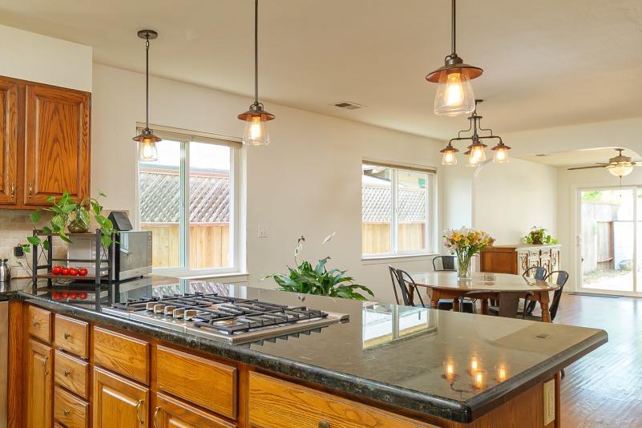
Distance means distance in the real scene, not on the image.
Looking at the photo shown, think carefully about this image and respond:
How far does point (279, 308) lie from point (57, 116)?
2011mm

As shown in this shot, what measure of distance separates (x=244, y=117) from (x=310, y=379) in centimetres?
164

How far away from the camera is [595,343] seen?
180 cm

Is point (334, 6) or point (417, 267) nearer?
point (334, 6)

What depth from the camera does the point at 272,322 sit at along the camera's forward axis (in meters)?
1.78

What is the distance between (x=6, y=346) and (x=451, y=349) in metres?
2.23

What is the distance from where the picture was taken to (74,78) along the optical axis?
10.9 feet

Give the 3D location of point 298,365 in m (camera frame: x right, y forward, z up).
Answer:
(-0.06, 1.37, -0.38)

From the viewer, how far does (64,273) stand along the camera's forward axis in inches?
110

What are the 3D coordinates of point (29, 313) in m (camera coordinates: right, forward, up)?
(-1.50, 2.59, -0.52)

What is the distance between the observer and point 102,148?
12.4ft

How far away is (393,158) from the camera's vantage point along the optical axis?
7.03 metres

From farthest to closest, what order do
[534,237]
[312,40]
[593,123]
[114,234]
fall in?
[534,237] → [593,123] → [312,40] → [114,234]

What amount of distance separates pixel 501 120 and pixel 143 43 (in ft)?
14.2

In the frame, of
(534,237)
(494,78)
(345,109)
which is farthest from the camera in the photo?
(534,237)

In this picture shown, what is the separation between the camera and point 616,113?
6.28m

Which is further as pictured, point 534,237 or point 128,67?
point 534,237

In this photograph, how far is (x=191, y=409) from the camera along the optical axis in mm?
1675

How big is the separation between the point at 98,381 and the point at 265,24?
7.24 feet

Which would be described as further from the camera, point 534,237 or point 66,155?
point 534,237

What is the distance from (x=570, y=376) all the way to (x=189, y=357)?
4185 mm

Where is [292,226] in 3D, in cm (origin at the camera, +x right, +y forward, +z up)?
(-32, 550, -13)

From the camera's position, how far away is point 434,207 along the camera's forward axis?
26.1 ft
